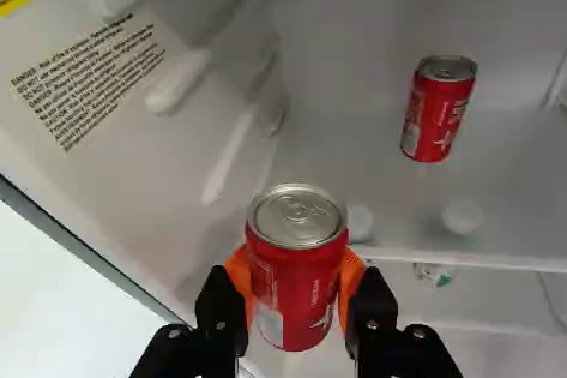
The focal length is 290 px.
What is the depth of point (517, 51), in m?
0.356
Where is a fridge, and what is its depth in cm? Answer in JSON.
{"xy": [132, 69], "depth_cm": 15.4}
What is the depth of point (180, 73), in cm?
19.0
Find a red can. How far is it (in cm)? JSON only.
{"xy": [444, 81], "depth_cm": 27.5}
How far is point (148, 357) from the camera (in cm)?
11.2
